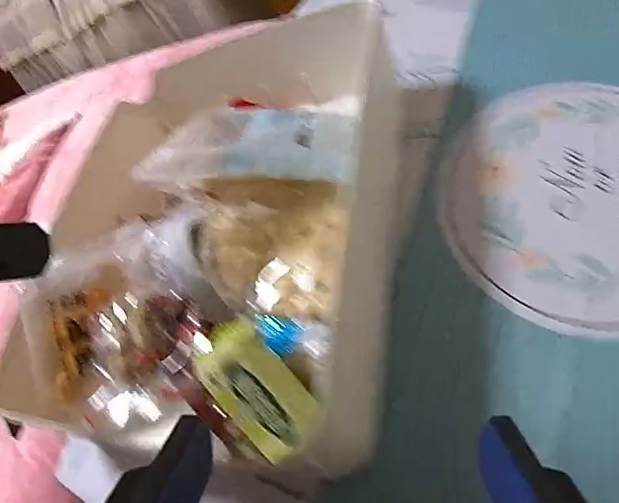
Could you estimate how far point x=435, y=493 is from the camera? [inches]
The depth of point x=435, y=493 is 8.2 inches.
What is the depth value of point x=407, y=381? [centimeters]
Measured from the camera, point x=407, y=381 is 24.8 centimeters away.
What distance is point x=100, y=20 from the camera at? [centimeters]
Point x=100, y=20 appears at a camera distance of 161.7 centimeters.
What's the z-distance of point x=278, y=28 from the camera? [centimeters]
The distance from the camera to point x=278, y=28 is 35.5 centimeters.
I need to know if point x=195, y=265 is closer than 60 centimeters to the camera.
Yep
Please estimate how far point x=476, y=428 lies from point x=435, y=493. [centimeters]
The distance separating point x=476, y=428 and point x=435, y=493 is roughly 3.9 centimeters.
